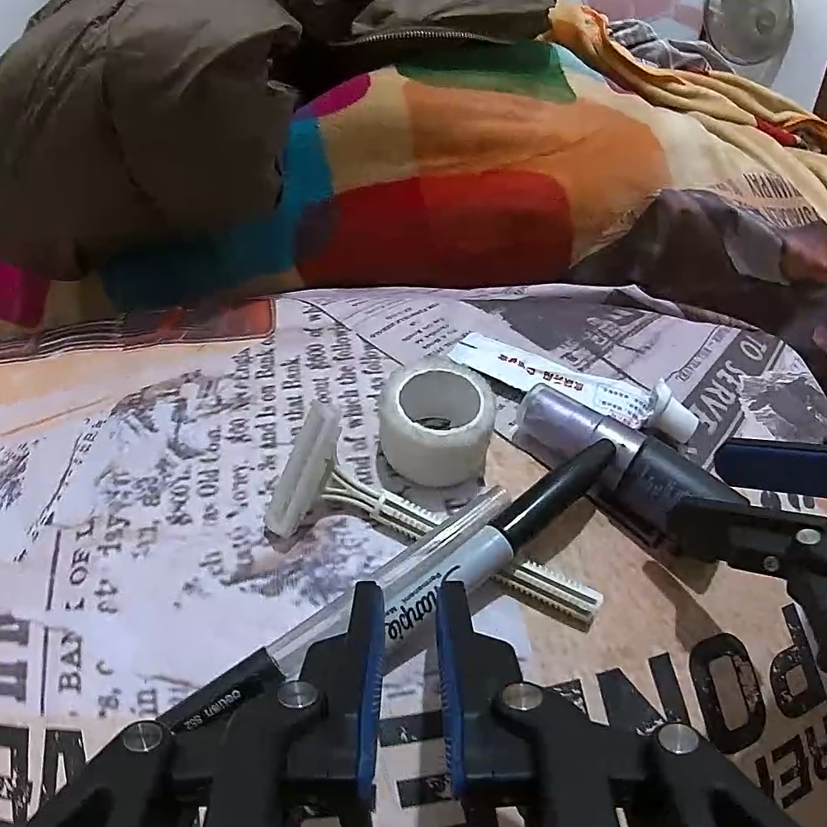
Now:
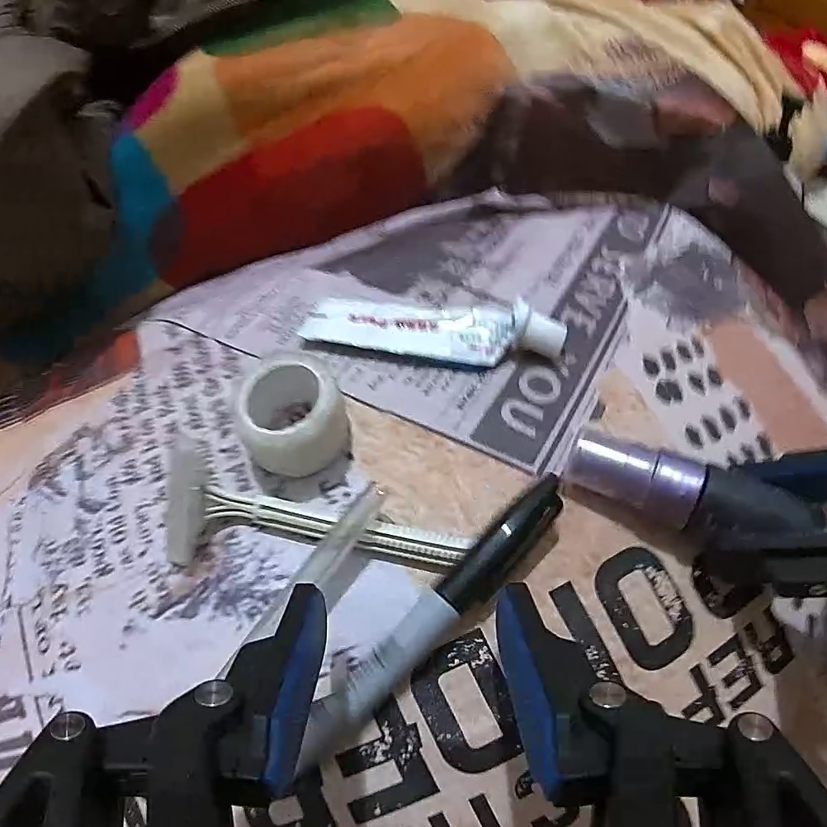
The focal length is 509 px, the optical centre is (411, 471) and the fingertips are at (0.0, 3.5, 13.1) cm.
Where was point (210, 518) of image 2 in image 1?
[323, 500]
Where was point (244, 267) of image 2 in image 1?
[382, 286]
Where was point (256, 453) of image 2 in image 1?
[390, 449]
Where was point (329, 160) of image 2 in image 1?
[488, 210]
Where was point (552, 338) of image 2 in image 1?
[685, 424]
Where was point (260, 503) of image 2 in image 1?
[385, 499]
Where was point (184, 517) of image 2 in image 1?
[303, 487]
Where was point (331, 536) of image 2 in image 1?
[454, 550]
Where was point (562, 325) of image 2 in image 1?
[694, 415]
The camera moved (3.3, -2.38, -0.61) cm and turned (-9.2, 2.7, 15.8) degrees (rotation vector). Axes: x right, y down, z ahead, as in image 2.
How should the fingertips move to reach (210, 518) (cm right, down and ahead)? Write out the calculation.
Same point in image 1: (323, 500)
Lens distortion: too large to triangulate
Estimated depth ≈ 16.6 cm
Right of the camera ≈ -7.0 cm
Down from the camera ≈ 1.6 cm
Offset = (right, down, depth) − fingertips = (-7.0, 1.6, 16.6) − (0.0, 3.5, 13.1) = (-7.0, -1.9, 3.5) cm
Is that point where the fingertips would close? no
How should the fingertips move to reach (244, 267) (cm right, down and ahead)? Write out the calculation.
Same point in image 1: (382, 286)
Lens distortion: too large to triangulate
Estimated depth ≈ 28.3 cm
Right of the camera ≈ -10.3 cm
Down from the camera ≈ -12.6 cm
Offset = (right, down, depth) − fingertips = (-10.3, -12.6, 28.3) − (0.0, 3.5, 13.1) = (-10.3, -16.1, 15.2) cm
Is that point where the fingertips would close? no
